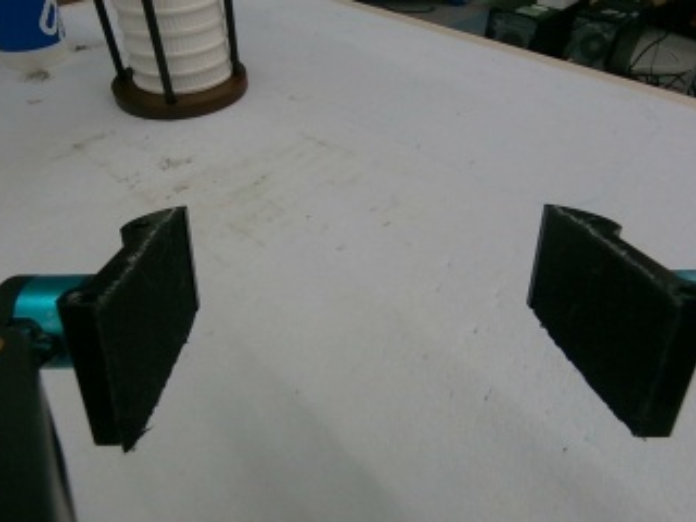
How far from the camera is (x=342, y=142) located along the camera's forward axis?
12.91 inches

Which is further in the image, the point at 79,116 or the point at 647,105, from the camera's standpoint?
the point at 647,105

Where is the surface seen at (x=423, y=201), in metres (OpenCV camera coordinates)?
(0.044, -0.035, 0.281)

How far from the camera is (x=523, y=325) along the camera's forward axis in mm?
216

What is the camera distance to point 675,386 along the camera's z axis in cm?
7.7

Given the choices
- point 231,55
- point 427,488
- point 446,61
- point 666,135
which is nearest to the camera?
point 427,488

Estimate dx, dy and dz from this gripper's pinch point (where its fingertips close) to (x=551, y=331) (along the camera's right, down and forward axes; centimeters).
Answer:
(4.2, 1.0, -0.3)

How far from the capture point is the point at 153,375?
8.6cm

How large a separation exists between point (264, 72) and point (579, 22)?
1511 millimetres

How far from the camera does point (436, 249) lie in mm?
251

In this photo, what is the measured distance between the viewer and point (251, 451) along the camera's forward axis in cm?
17.0

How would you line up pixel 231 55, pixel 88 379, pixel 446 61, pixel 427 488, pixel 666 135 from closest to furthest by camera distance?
pixel 88 379
pixel 427 488
pixel 666 135
pixel 231 55
pixel 446 61

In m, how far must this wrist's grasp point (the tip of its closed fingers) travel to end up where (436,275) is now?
0.131

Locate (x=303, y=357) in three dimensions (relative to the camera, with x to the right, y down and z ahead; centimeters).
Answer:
(-1.9, 4.1, 20.0)

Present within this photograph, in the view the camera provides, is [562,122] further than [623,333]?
Yes

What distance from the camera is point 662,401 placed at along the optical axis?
7.8 centimetres

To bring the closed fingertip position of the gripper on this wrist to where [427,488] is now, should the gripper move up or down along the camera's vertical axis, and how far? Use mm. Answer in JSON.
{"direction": "down", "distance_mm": 72}

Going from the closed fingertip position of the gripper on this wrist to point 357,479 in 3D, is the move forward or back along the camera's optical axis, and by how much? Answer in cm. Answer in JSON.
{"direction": "forward", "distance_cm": 5.2}

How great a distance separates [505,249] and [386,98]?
0.601 feet

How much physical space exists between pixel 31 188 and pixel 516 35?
1.578m

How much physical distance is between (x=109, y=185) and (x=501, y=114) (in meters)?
0.282

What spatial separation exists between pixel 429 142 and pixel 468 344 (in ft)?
0.561

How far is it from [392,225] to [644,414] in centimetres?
19.2

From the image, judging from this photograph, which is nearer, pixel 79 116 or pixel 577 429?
pixel 577 429

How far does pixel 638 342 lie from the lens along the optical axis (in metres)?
0.081

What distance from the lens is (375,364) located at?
0.652ft

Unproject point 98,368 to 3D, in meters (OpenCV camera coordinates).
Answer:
(-0.038, 0.016, 0.069)
